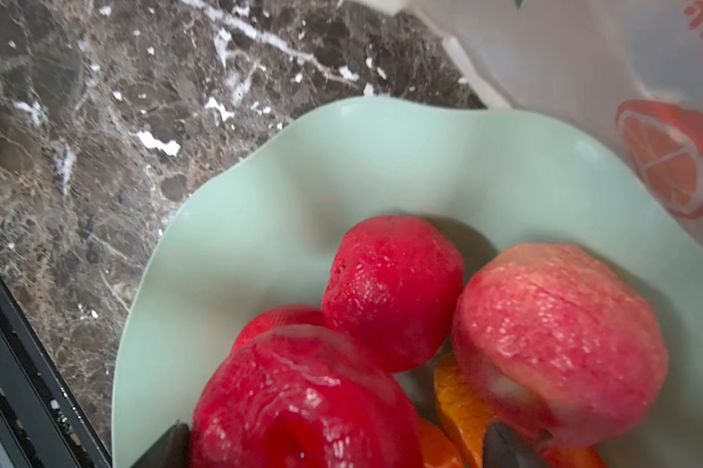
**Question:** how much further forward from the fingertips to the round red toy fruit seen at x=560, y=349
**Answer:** 15 mm.

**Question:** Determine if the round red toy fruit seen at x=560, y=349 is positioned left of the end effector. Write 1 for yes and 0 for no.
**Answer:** 0

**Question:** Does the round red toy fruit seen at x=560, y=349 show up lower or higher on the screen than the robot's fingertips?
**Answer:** Higher.

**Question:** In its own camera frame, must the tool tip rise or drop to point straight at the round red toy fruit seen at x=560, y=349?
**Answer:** Up.

